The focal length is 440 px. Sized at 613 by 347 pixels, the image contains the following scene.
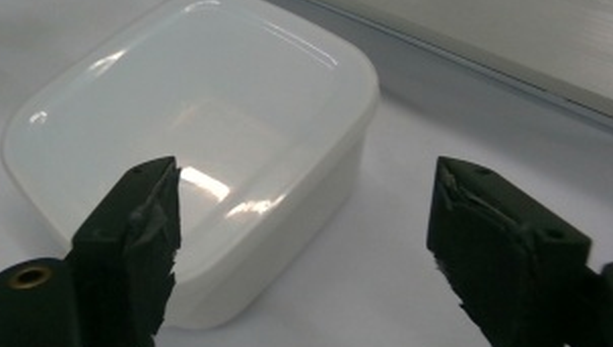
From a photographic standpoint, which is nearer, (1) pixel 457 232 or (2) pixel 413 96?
(1) pixel 457 232

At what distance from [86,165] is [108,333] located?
0.100 m

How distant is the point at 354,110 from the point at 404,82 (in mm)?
103

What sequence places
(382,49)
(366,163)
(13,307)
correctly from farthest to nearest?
1. (382,49)
2. (366,163)
3. (13,307)

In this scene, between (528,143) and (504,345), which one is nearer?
(504,345)

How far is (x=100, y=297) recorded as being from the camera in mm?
68

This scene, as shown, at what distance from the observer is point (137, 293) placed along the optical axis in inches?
2.76

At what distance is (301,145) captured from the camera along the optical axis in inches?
5.93

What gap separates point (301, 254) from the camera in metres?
0.198

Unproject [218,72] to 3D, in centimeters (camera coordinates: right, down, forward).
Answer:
(-3.6, -4.1, 17.4)

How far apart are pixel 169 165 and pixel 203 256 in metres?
0.048

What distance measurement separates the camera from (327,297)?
188 millimetres

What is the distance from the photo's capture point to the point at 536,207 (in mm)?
80

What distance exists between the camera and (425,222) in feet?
0.671

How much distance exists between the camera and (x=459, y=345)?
17.7 cm

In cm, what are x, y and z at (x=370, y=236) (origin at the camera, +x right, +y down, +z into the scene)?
(2.8, 2.8, 20.2)

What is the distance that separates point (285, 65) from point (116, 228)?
0.116 m

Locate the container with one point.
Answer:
[193,124]
